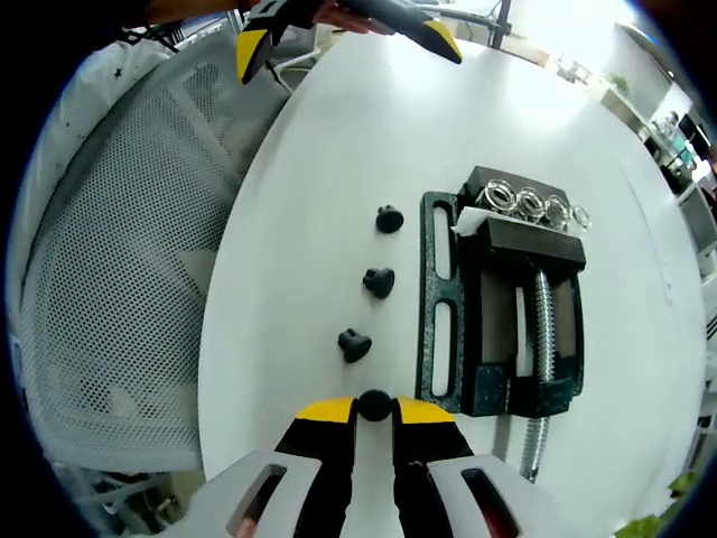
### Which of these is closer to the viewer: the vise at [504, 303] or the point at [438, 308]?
The vise at [504, 303].

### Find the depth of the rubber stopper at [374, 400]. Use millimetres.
118mm.

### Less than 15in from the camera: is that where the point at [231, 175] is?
Yes.

